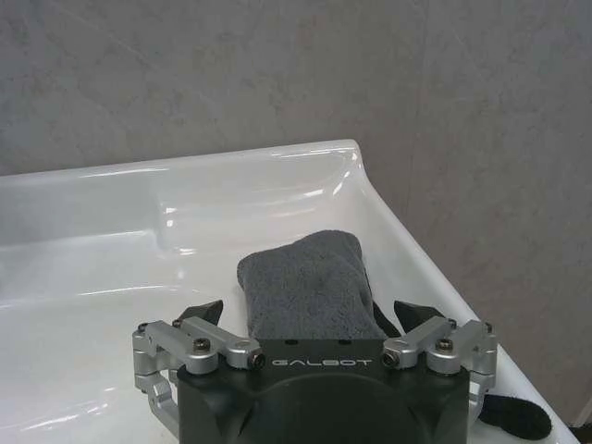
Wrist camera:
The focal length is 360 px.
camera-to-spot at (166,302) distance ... 307 millimetres
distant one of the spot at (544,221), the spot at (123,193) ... The spot at (544,221)
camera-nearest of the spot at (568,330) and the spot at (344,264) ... The spot at (344,264)
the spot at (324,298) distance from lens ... 219 millimetres
